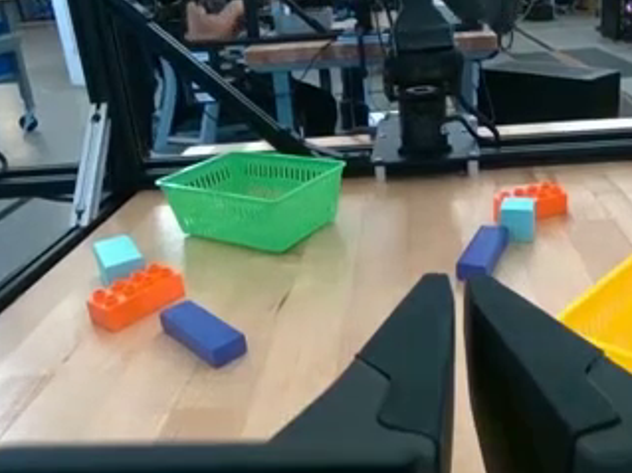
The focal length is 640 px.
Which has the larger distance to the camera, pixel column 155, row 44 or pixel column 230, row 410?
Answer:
pixel column 155, row 44
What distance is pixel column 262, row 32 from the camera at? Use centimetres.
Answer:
209.5 cm
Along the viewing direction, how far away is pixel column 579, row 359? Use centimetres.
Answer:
7.1 cm
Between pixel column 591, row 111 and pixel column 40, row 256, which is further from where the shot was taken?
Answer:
pixel column 591, row 111
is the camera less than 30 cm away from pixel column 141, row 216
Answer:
no
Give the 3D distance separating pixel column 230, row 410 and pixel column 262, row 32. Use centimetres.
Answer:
187.7 cm
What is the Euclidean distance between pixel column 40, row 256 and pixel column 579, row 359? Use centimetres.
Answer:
62.5 cm
